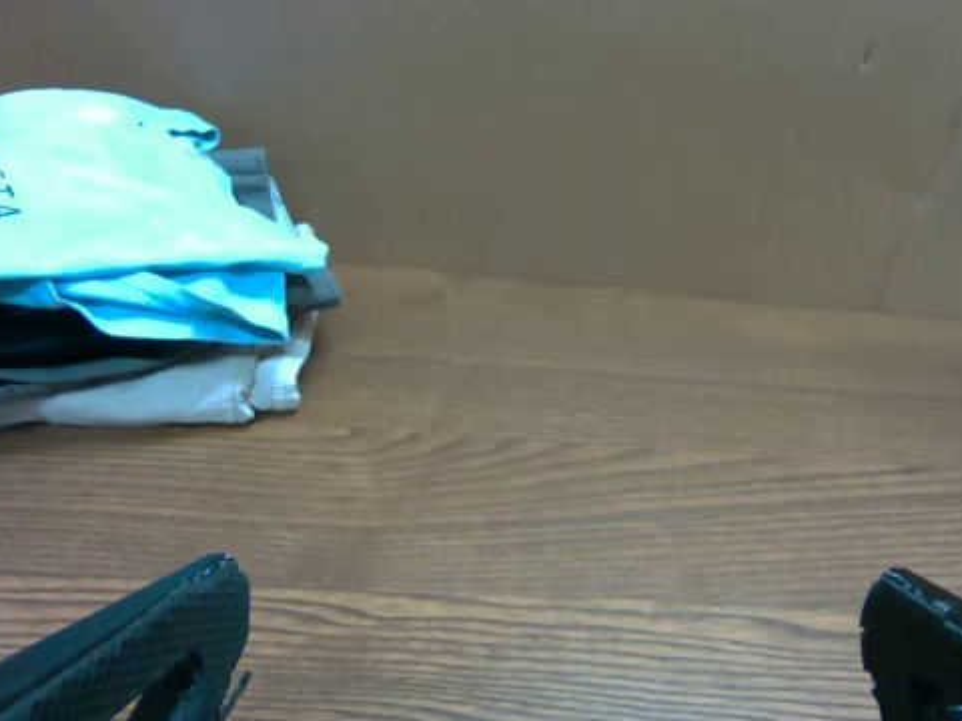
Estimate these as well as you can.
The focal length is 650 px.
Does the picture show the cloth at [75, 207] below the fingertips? No
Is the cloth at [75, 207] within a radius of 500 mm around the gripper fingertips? Yes
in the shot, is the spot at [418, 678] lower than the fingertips Yes
